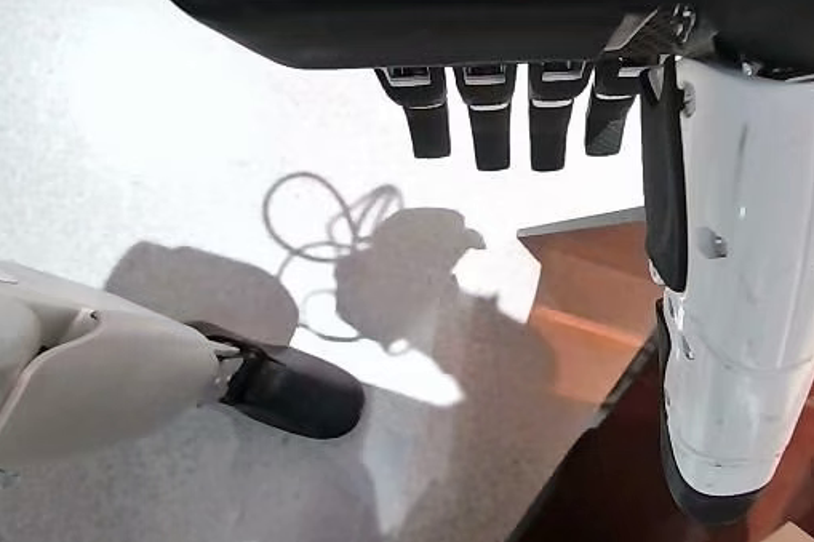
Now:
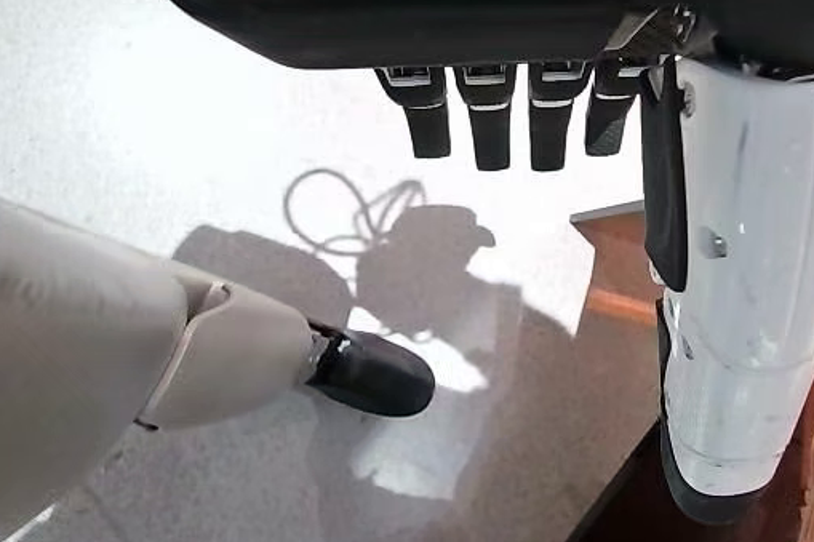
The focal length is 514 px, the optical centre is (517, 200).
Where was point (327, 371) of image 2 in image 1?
[242, 390]
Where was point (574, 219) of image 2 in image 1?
[521, 234]
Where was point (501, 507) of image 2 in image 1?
[428, 534]
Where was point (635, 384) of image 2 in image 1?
[576, 406]
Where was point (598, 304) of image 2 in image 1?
[541, 322]
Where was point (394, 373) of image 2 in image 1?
[317, 393]
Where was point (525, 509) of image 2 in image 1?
[454, 536]
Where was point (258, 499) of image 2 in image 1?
[166, 523]
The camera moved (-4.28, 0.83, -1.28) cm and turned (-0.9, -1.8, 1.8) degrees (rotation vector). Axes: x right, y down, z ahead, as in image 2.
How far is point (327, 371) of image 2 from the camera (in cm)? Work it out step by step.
Same point in image 1: (242, 390)
Lens distortion: small
Corrected for the turn = (242, 390) rotated by (0.9, 1.8, -1.8) degrees = (270, 386)
Parallax in x = 270 - 327 = -57 px
Pixels from centre = 270 - 517 = -247 px
Depth = (focal length * move right - pixels from centre * move ahead) / parallax = (514 * (-4.28) - (-247) * (-1.28)) / (-57) = (-2199.92 - 316.16) / (-57) = -2516.08 / (-57) = 44.1 cm
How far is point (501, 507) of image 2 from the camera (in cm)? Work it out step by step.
Same point in image 1: (428, 534)
Lens distortion: small
Corrected for the turn = (428, 534) rotated by (0.9, 1.8, -1.8) degrees = (456, 523)
Parallax in x = 456 - 501 = -45 px
Pixels from centre = 456 - 517 = -61 px
Depth = (focal length * move right - pixels from centre * move ahead) / parallax = (514 * (-4.28) - (-61) * (-1.28)) / (-45) = (-2199.92 - 78.08) / (-45) = -2278 / (-45) = 50.6 cm
